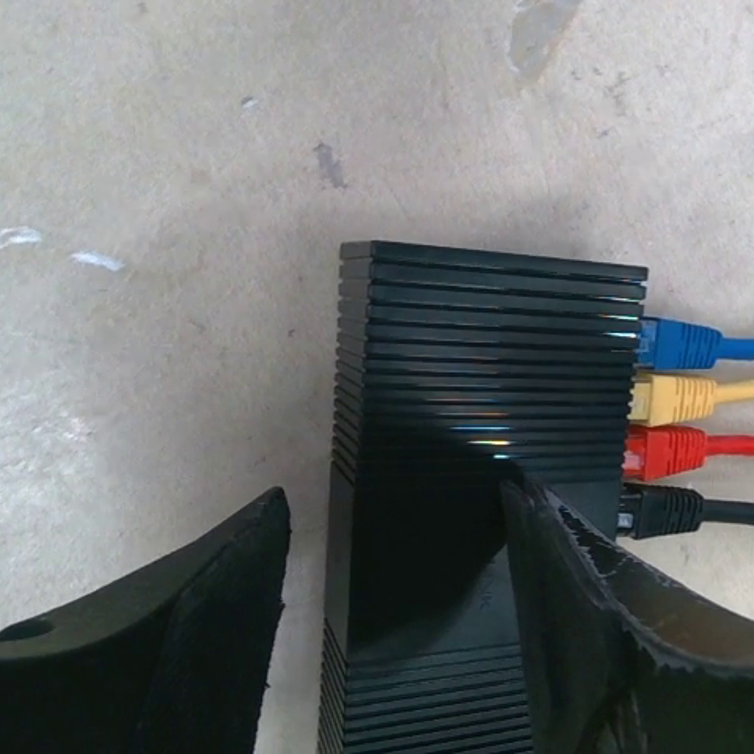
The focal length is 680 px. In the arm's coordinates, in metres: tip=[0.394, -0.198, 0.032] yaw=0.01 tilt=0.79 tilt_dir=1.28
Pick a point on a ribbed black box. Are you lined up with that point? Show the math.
Ribbed black box: pixel (487, 338)
Going straight down, the gripper lands at: (409, 493)
Offset right in the picture ≈ 0.014 m
Offset up in the picture ≈ 0.035 m
Picture right, in the arm's axes = (cos(yaw), sin(yaw)) = (cos(0.01), sin(0.01)) = (1.000, 0.010)
Picture up, in the arm's axes = (-sin(yaw), cos(yaw)) = (-0.010, 1.000)
Move = offset right × picture right + offset up × picture up = 0.014 × (1.000, 0.010) + 0.035 × (-0.010, 1.000) = (0.014, 0.035) m
New position = tip + move = (0.394, -0.198) + (0.014, 0.035) = (0.408, -0.163) m
Distance to move = √(0.014² + 0.035²) = 0.038 m
Lined up (within 0.02 m)? 0.038 ≥ 0.02, so no
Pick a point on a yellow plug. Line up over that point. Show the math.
Yellow plug: pixel (673, 399)
Going straight down, the gripper lands at: (409, 493)
Offset right in the picture ≈ 0.072 m
Offset up in the picture ≈ 0.018 m
Picture right, in the arm's axes = (cos(yaw), sin(yaw)) = (cos(0.01), sin(0.01)) = (1.000, 0.010)
Picture up, in the arm's axes = (-sin(yaw), cos(yaw)) = (-0.010, 1.000)
Move = offset right × picture right + offset up × picture up = 0.072 × (1.000, 0.010) + 0.018 × (-0.010, 1.000) = (0.072, 0.019) m
New position = tip + move = (0.394, -0.198) + (0.072, 0.019) = (0.466, -0.179) m
Distance to move = √(0.072² + 0.019²) = 0.074 m
Lined up already (within 0.02 m)? 0.074 ≥ 0.02, so no
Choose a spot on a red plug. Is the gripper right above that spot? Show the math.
Red plug: pixel (663, 448)
Going straight down, the gripper lands at: (409, 493)
Offset right in the picture ≈ 0.070 m
Offset up in the picture ≈ 0.006 m
Picture right, in the arm's axes = (cos(yaw), sin(yaw)) = (cos(0.01), sin(0.01)) = (1.000, 0.010)
Picture up, in the arm's axes = (-sin(yaw), cos(yaw)) = (-0.010, 1.000)
Move = offset right × picture right + offset up × picture up = 0.070 × (1.000, 0.010) + 0.006 × (-0.010, 1.000) = (0.070, 0.007) m
New position = tip + move = (0.394, -0.198) + (0.070, 0.007) = (0.464, -0.191) m
Distance to move = √(0.070² + 0.007²) = 0.070 m
Lined up (within 0.02 m)? 0.070 ≥ 0.02, so no
